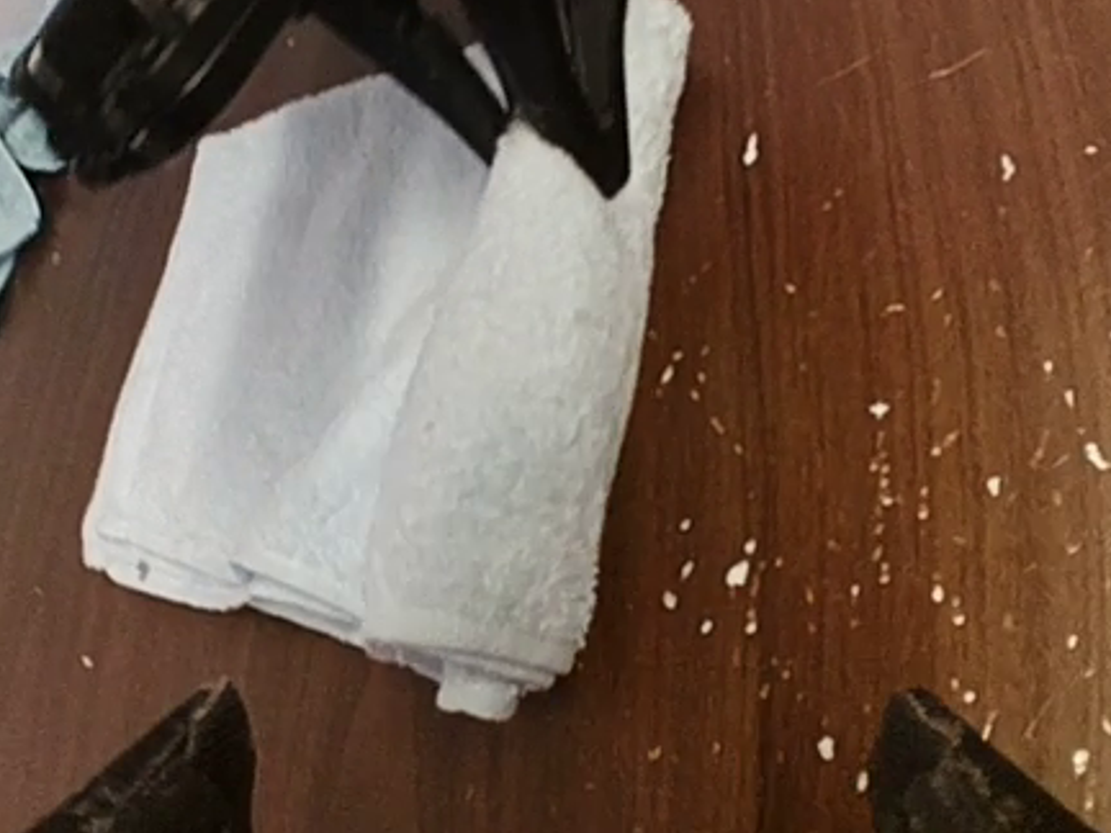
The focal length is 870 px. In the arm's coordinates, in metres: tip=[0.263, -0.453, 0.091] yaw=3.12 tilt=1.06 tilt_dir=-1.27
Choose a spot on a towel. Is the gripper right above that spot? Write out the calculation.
Towel: at (423, 536)
Where the gripper would land: (753, 752)
Offset right in the image ≈ -0.040 m
Offset up in the image ≈ 0.037 m
Image right, in the arm's axes = (cos(yaw), sin(yaw)) = (cos(3.12), sin(3.12)) = (-1.000, 0.022)
Image up, in the arm's axes = (-sin(yaw), cos(yaw)) = (-0.022, -1.000)
Move = offset right × image right + offset up × image up = -0.040 × (-1.000, 0.022) + 0.037 × (-0.022, -1.000) = (0.039, -0.038) m
Target = tip + move = (0.263, -0.453) + (0.039, -0.038) = (0.302, -0.491) m
Distance to move = √(0.039² + (-0.038)²) = 0.054 m
Lined up (within 0.02 m)? 0.054 ≥ 0.02, so no
